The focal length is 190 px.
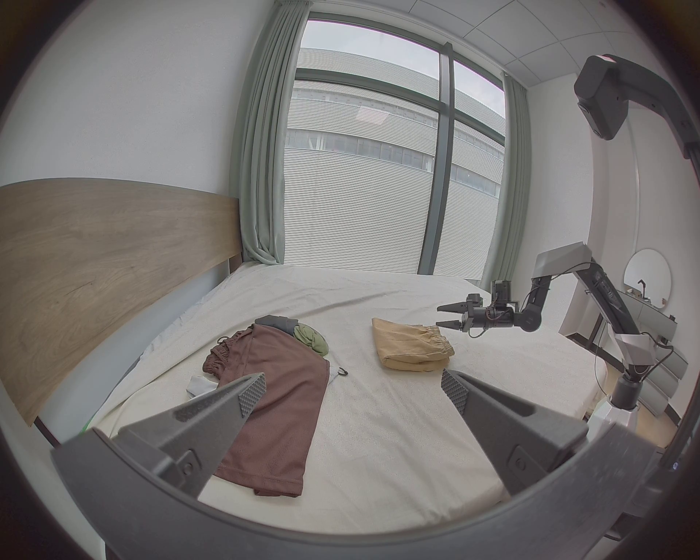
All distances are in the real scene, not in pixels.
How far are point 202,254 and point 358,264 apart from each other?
1194mm

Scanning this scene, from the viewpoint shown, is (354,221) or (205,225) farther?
(354,221)

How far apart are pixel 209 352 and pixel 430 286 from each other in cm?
133.2

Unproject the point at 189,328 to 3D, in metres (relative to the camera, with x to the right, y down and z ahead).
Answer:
(-0.548, 0.163, 0.519)

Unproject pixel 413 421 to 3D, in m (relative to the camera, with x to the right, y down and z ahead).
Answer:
(0.144, 0.314, 0.350)

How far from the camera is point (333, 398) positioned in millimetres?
399

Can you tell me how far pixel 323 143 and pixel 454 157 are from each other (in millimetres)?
1211

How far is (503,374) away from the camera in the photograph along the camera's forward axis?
0.477 metres

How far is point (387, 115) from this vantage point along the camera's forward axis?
50.91 inches

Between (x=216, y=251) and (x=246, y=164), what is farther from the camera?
(x=246, y=164)

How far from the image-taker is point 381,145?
4.524 feet

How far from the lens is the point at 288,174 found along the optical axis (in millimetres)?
1305

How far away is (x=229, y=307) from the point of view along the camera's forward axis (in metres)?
0.696

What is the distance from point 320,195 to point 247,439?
1507mm

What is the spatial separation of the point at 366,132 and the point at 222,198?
1221mm

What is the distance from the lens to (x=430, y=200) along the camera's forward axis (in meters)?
1.620

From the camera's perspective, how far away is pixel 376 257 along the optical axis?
1.688m

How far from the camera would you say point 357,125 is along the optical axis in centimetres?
128.2

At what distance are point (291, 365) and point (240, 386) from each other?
39.8 centimetres

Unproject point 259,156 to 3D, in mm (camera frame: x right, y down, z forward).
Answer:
(-604, -833, 1061)

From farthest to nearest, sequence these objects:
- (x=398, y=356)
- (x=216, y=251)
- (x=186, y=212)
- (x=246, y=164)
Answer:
(x=246, y=164), (x=216, y=251), (x=186, y=212), (x=398, y=356)

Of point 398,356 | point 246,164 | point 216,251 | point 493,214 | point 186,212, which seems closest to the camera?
point 398,356

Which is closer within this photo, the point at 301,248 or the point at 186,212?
the point at 186,212
